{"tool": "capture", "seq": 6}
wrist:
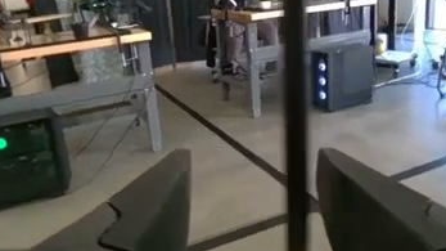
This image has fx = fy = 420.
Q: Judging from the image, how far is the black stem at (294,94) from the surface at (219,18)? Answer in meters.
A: about 3.57 metres
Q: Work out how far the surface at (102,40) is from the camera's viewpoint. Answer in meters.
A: about 2.51 metres
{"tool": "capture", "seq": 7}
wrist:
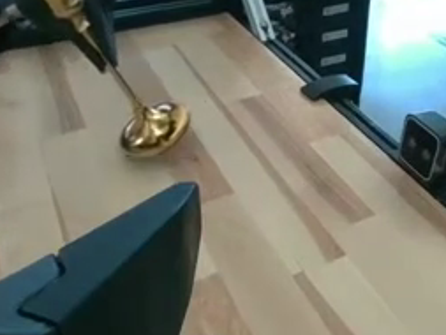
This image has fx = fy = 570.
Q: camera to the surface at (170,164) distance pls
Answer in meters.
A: about 0.53 metres
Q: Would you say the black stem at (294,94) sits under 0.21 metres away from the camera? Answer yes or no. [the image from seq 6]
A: yes
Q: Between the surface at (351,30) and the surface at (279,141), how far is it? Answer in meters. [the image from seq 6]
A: about 1.40 metres
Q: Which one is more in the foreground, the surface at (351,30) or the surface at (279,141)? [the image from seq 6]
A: the surface at (279,141)
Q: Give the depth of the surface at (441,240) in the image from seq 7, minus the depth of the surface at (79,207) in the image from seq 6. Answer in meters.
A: -1.92 metres
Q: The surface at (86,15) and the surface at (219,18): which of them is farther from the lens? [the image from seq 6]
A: the surface at (219,18)
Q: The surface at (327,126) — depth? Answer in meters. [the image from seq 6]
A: about 3.16 metres
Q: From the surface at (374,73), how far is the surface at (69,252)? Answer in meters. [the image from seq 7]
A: about 2.50 metres
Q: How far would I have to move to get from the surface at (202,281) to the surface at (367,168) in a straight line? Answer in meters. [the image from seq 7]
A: about 0.19 metres
